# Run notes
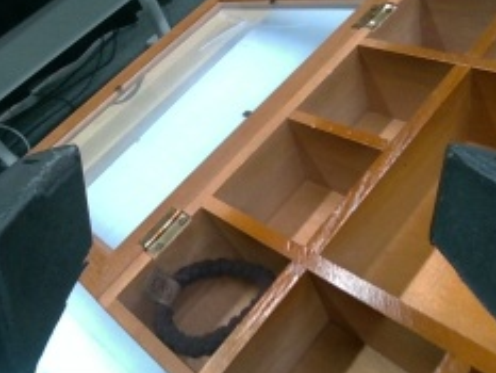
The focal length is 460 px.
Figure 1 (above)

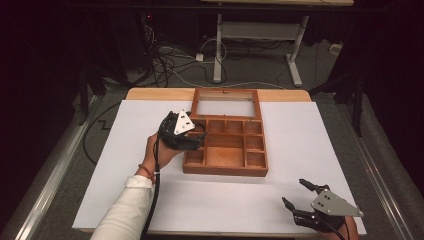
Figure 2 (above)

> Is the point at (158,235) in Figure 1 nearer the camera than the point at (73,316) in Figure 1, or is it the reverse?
the point at (158,235) in Figure 1
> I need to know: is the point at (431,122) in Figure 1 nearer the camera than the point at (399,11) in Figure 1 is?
yes
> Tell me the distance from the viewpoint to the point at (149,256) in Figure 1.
0.217m
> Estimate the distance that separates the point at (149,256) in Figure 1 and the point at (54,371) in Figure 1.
0.098m
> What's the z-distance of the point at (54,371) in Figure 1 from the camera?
0.249m
